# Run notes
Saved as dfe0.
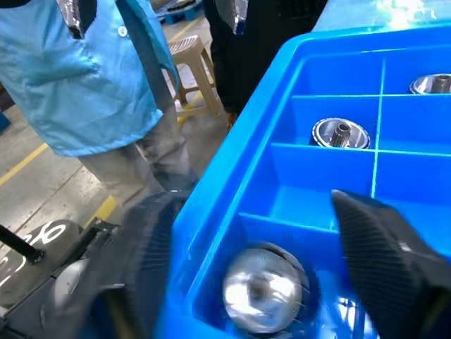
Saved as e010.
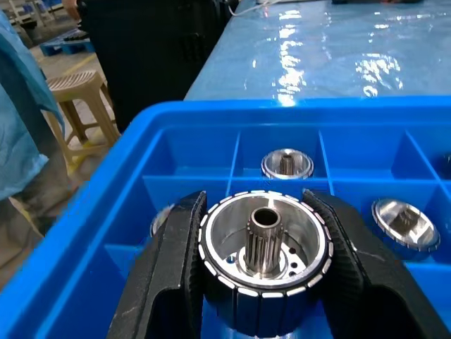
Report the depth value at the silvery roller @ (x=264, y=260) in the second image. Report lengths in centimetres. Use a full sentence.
The range from the camera to the silvery roller @ (x=264, y=260) in the second image is 7.2 cm.
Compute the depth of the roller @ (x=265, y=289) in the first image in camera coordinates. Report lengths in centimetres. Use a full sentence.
The depth at the roller @ (x=265, y=289) in the first image is 9.9 cm.
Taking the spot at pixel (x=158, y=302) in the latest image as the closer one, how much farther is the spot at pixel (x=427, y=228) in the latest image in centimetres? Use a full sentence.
Along the viewing axis, the spot at pixel (x=427, y=228) in the latest image lies beyond the spot at pixel (x=158, y=302) in the latest image by 7.8 cm.
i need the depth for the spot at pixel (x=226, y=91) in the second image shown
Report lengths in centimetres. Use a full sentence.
The image puts the spot at pixel (x=226, y=91) in the second image shown at a depth of 34.4 cm.
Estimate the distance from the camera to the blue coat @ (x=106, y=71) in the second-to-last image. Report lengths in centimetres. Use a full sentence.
Looking through the camera, the blue coat @ (x=106, y=71) in the second-to-last image is about 58.2 cm away.
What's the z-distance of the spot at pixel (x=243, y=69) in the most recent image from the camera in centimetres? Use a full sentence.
From the lens, the spot at pixel (x=243, y=69) in the most recent image is about 39.7 cm away.
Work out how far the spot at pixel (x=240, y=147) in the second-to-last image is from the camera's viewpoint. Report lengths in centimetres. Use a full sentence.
The spot at pixel (x=240, y=147) in the second-to-last image has a depth from the camera of 14.1 cm.
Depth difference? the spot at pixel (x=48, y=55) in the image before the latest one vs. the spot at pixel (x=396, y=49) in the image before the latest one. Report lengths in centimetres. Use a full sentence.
The spot at pixel (x=48, y=55) in the image before the latest one is more remote from the camera than the spot at pixel (x=396, y=49) in the image before the latest one by 31.7 cm.
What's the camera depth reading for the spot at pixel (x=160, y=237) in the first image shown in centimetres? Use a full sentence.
From the look of it, the spot at pixel (x=160, y=237) in the first image shown is 7.9 cm from the camera.
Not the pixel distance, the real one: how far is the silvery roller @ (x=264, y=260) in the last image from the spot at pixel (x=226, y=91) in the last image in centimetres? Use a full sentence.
Taking depth into account, the silvery roller @ (x=264, y=260) in the last image and the spot at pixel (x=226, y=91) in the last image are 29.9 cm apart.
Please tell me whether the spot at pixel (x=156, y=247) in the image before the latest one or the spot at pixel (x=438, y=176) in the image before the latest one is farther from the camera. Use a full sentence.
From the camera's viewpoint, the farther of the spot at pixel (x=156, y=247) in the image before the latest one and the spot at pixel (x=438, y=176) in the image before the latest one is the spot at pixel (x=438, y=176) in the image before the latest one.
